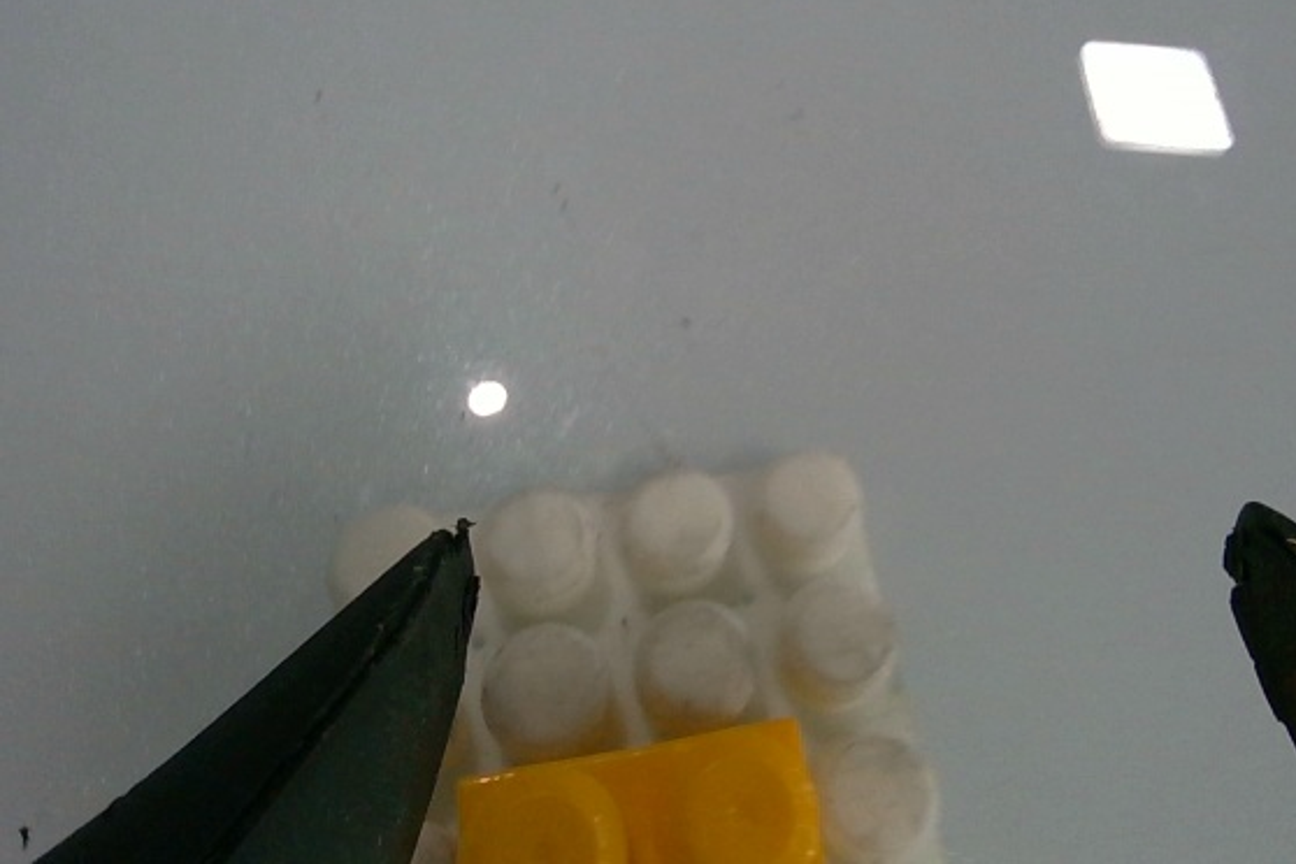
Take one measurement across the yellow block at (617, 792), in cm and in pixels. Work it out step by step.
True size: about 5.8 cm
Opposite edges: (461, 792), (814, 792)
Apparent size = 814 - 461 = 353 px
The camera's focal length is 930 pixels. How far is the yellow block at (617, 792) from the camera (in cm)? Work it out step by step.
Depth = focal length * true size / apparent size = 930 * 5.8 / 353 = 15.3 cm
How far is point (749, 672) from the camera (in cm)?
20.3
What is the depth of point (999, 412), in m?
0.264
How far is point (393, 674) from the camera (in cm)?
8.0
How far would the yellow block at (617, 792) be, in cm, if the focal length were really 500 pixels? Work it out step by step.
Depth = focal length * true size / apparent size = 500 * 5.8 / 353 = 8.2 cm
